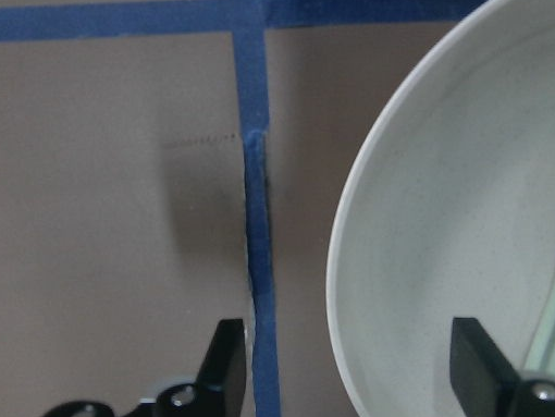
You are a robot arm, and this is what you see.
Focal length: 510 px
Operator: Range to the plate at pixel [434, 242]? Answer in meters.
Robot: 0.19 meters
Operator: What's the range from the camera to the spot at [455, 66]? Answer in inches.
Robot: 6 inches
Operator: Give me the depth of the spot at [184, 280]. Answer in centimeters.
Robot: 19 centimeters
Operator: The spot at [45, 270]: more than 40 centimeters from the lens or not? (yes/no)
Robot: no
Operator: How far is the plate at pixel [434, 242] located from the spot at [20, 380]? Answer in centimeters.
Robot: 17 centimeters
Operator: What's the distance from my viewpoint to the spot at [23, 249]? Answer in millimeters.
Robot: 185 millimeters
